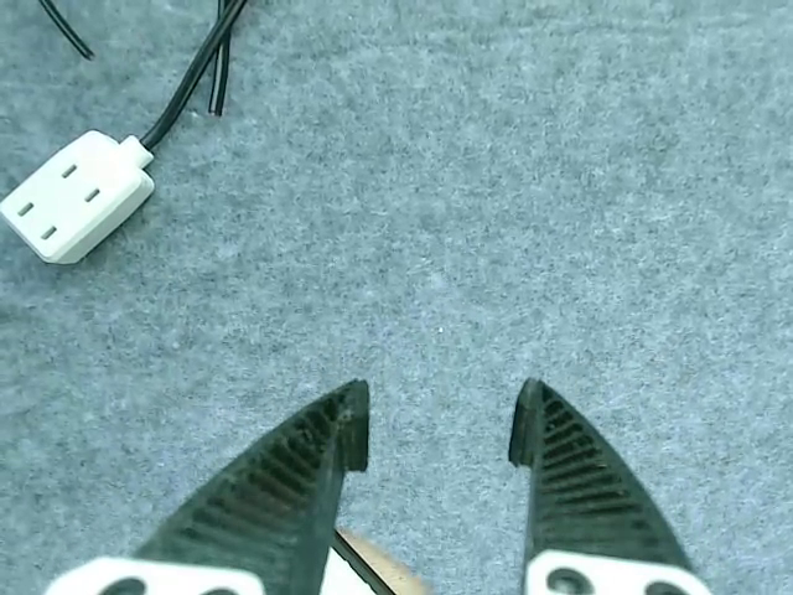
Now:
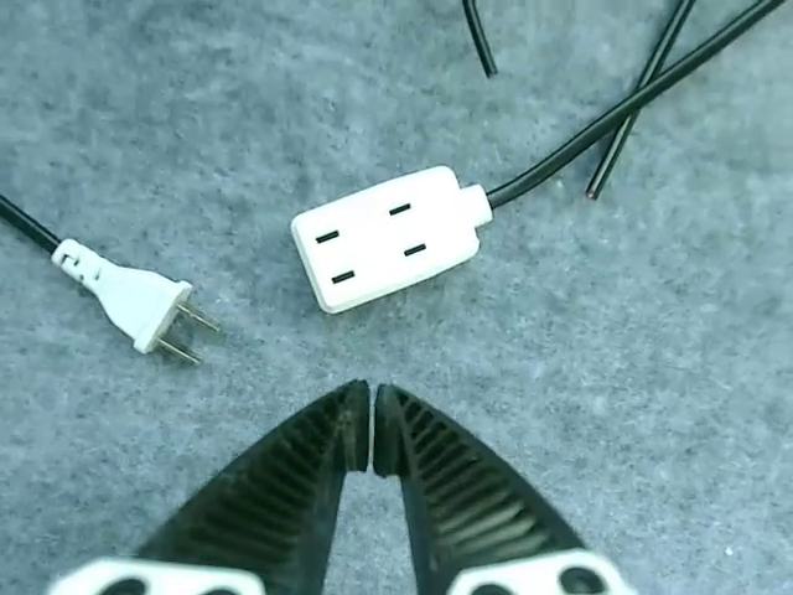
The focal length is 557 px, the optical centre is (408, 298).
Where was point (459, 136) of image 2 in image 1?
[111, 108]
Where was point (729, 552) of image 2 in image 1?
[441, 330]
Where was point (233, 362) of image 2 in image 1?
[22, 331]
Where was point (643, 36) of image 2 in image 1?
out of view
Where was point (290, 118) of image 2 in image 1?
out of view
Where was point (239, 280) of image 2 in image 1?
[1, 270]
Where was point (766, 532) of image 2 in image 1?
[464, 307]
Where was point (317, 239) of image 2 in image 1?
[19, 213]
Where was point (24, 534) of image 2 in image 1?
out of view
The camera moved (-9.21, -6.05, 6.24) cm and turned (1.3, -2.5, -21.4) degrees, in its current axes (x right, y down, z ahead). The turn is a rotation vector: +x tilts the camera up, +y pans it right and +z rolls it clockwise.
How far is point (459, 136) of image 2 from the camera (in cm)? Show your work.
In image 1: (111, 108)
Lens distortion: small
With the camera's turn undone = (111, 108) rotated by (-1.3, 2.5, 21.4) degrees = (228, 37)
Shift in x = 228 - 459 = -231 px
Pixels from centre = 228 - 408 = -180 px
Depth = (focal length * move right - pixels from centre * move ahead) / shift = (557 * (-9.21) - (-180) * 6.24) / (-231) = (-5129.97 - (-1123.2)) / (-231) = -4006.77 / (-231) = 17.3 cm
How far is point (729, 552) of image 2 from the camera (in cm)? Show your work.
In image 1: (441, 330)
Lens distortion: small
With the camera's turn undone = (441, 330) rotated by (-1.3, 2.5, 21.4) degrees = (449, 357)
Shift in x = 449 - 729 = -280 px
Pixels from centre = 449 - 408 = 41 px
Depth = (focal length * move right - pixels from centre * move ahead) / shift = (557 * (-9.21) - 41 * 6.24) / (-280) = (-5129.97 - 255.84) / (-280) = -5385.81 / (-280) = 19.2 cm
